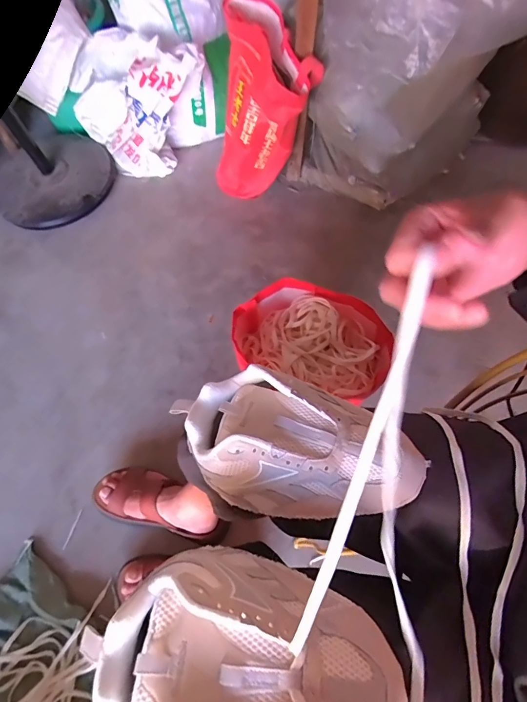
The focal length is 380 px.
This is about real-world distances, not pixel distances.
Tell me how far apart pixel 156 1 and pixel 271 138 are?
1.403ft

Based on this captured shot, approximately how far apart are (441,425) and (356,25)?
890 millimetres

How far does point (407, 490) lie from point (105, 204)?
119.5 cm

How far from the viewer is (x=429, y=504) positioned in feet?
1.182

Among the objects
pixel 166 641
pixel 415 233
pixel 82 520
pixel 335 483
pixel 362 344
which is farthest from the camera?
pixel 82 520

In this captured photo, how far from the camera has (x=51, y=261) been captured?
108.5 cm

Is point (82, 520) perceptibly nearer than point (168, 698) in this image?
No

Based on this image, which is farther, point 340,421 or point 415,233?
point 340,421

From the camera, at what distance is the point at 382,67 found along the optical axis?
86.3cm

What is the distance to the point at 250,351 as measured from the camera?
28.07 inches

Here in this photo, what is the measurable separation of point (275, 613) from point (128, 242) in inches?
41.69

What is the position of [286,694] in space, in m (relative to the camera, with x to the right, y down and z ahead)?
(0.017, 0.245, 0.272)

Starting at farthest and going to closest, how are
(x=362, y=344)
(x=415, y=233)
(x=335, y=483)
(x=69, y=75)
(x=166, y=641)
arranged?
(x=69, y=75), (x=362, y=344), (x=335, y=483), (x=166, y=641), (x=415, y=233)

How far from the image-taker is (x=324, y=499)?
0.368 metres

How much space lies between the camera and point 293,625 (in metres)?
0.293

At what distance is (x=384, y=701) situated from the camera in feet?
0.894

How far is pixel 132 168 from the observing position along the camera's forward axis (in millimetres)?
1231

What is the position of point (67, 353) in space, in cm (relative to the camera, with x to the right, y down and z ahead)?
(-49.7, 0.7, 96.9)

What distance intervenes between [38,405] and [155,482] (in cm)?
36.5

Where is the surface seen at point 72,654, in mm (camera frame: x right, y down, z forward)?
(-341, 544, 684)

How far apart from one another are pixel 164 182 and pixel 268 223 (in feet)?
1.261

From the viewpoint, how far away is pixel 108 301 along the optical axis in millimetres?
1070

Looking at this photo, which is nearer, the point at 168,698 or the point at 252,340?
the point at 168,698
